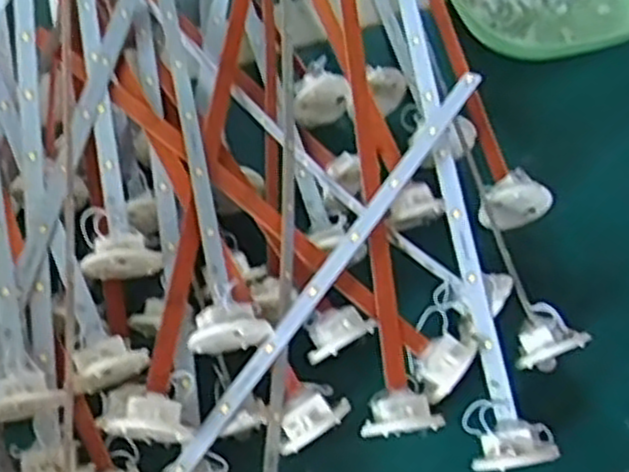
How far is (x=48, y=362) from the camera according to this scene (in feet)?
1.176

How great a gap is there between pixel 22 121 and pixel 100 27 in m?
0.075

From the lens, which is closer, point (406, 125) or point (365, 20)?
point (406, 125)

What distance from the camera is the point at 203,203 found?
38.2 cm

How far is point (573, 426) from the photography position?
0.399m

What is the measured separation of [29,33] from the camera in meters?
0.392

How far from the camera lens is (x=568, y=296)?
435 millimetres

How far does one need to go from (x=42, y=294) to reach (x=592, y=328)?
0.944 feet

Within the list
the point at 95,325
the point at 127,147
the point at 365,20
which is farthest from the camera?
the point at 365,20

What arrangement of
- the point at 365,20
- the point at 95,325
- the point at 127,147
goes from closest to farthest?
the point at 95,325 < the point at 127,147 < the point at 365,20

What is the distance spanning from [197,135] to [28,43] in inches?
4.00

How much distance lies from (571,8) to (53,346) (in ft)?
1.299

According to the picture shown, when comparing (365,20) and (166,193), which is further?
(365,20)

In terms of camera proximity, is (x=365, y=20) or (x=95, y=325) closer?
(x=95, y=325)

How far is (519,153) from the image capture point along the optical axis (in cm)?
47.3

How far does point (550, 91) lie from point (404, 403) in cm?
23.1

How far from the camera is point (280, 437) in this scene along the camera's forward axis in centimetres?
36.5

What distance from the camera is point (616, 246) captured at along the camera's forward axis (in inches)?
17.86

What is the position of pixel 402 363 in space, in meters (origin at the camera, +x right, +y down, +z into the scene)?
(0.042, 0.062, 0.388)

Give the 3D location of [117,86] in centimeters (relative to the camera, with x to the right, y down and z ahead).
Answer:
(-10.8, -8.1, 41.0)

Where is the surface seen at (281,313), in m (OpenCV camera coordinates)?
(-0.017, 0.037, 0.373)

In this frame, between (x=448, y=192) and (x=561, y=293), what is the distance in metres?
0.089

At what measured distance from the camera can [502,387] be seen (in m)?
0.383
